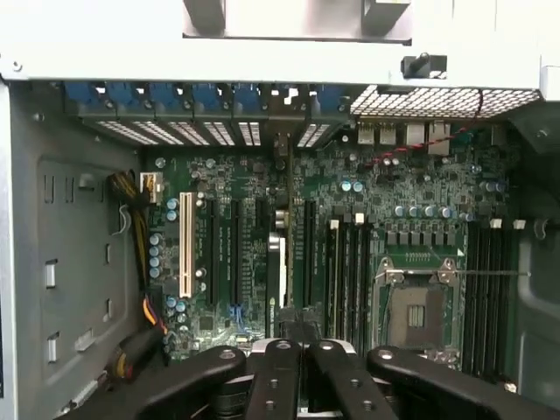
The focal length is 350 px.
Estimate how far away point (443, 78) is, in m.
0.14
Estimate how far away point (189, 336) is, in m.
0.29
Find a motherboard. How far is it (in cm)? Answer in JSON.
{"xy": [346, 232], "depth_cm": 29.1}
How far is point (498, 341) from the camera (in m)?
0.30
